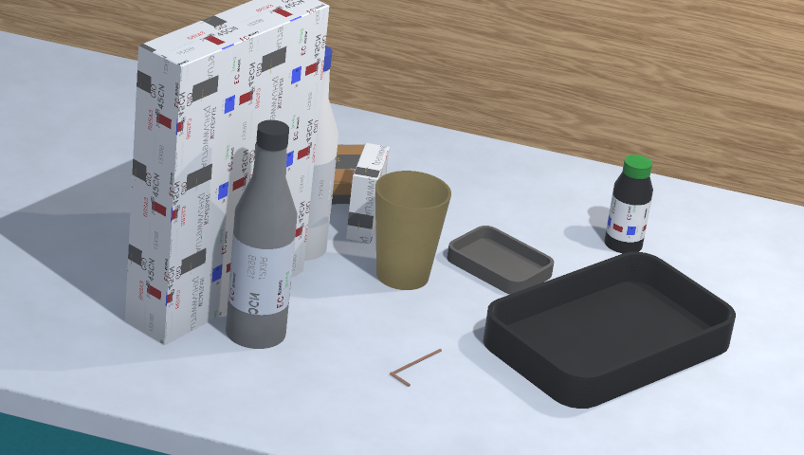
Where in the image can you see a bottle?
[630, 206]

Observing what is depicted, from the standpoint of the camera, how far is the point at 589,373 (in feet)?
7.202

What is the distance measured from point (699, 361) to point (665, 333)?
55 millimetres

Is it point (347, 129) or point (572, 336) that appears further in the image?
point (347, 129)

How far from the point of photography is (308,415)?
6.856ft

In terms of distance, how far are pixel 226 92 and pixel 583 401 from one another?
454 mm

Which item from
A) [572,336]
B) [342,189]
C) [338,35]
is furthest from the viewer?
[338,35]

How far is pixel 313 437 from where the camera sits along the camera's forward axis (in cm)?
206.1

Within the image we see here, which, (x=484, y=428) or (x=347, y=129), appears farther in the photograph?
(x=347, y=129)

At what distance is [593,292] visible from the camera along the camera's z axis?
2323 millimetres

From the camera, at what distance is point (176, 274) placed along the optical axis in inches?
83.94

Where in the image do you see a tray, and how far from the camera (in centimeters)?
(500, 259), 236.2 centimeters

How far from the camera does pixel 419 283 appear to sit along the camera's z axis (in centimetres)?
229.7

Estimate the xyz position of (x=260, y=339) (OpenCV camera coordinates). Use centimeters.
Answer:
(-13.8, 11.0, 217.0)

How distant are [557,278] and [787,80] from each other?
23.35 inches

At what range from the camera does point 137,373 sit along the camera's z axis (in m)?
2.118

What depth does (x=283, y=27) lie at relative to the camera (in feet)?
6.908

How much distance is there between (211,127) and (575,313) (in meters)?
0.450

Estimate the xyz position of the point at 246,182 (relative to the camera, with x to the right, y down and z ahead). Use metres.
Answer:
(-0.151, -0.044, 2.162)
